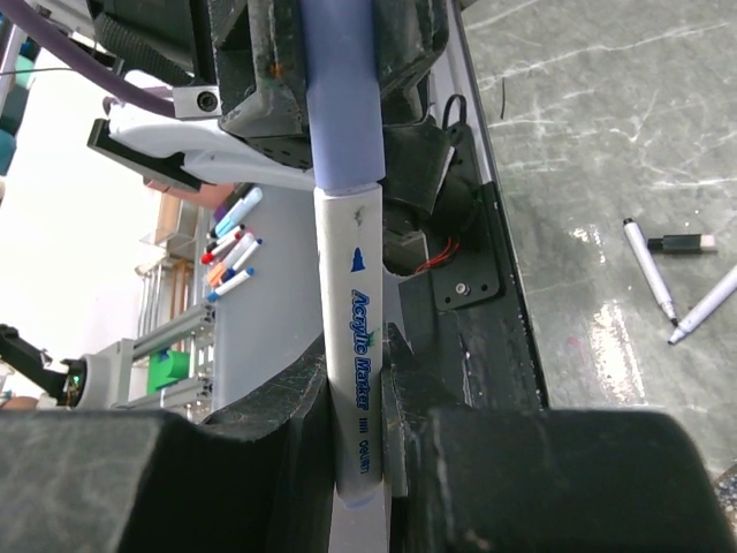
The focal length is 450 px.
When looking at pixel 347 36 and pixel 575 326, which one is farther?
pixel 575 326

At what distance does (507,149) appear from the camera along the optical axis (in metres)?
0.45

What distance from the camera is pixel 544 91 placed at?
17.12 inches

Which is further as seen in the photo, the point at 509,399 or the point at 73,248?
the point at 73,248

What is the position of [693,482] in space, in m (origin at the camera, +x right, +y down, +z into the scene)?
(0.023, 0.015, 0.033)

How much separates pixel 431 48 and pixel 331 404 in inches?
2.43

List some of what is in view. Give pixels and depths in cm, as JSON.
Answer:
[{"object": "lilac cap", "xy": [339, 103], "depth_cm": 7.3}]

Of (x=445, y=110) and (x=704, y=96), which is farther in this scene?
(x=445, y=110)

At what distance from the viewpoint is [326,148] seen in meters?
0.08

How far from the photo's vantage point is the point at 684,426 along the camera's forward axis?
30.1 cm

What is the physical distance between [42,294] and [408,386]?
2314mm

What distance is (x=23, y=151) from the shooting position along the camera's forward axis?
200.9cm

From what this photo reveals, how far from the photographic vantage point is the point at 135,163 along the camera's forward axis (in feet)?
1.35

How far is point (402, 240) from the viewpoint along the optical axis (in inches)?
19.51

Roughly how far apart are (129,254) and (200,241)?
161.8cm

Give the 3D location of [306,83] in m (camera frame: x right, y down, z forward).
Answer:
(-0.011, -0.030, 0.071)

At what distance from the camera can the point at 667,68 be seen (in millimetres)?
364

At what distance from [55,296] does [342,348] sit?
2.30m
